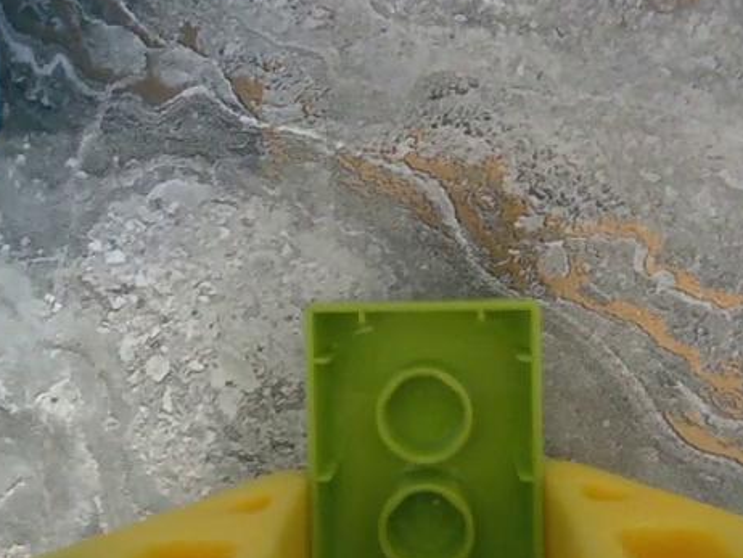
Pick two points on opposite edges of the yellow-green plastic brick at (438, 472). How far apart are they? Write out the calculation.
Real size ≈ 3.2 cm
Endpoints: (311, 474), (542, 471)
Size in pixels = √((542 − 311)² + (474 − 471)²) = 231 px
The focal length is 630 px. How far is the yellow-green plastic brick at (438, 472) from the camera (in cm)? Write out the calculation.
Depth = focal length × real size ÷ size in pixels = 630 × 3.2 ÷ 231 = 8.7 cm
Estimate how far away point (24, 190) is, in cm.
10.2
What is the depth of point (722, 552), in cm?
6.7
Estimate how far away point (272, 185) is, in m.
0.100
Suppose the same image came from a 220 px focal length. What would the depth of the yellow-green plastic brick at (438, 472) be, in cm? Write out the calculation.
Depth = focal length × real size ÷ size in pixels = 220 × 3.2 ÷ 231 = 3.0 cm
